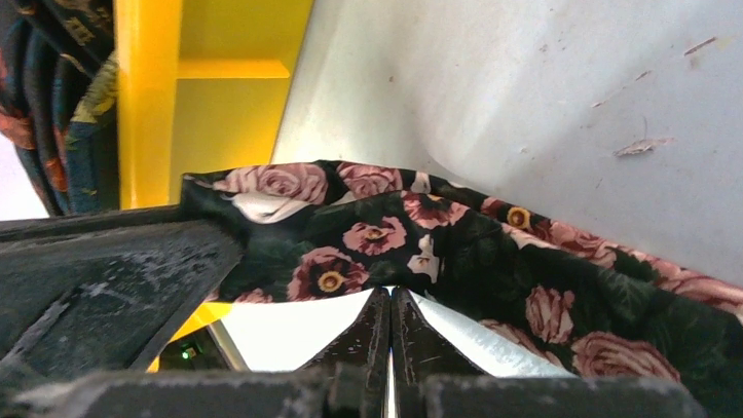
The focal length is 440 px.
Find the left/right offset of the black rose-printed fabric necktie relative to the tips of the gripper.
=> Left 0.011 meters
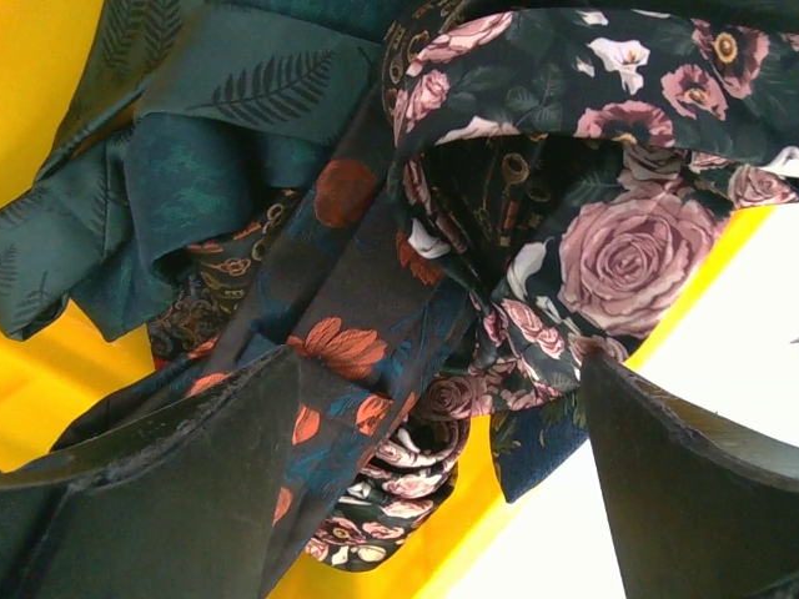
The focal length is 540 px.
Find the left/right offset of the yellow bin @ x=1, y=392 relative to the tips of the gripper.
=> Left 0.187 meters
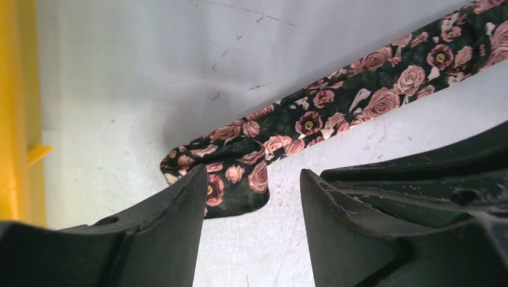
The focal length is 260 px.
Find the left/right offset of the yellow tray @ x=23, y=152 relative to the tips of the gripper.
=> Left 0.106 meters
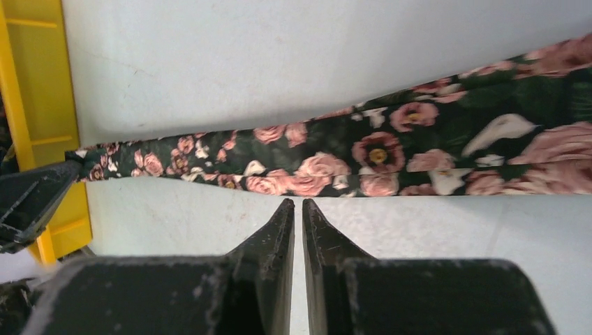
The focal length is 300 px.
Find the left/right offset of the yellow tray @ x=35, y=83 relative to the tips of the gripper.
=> Left 0.274 meters
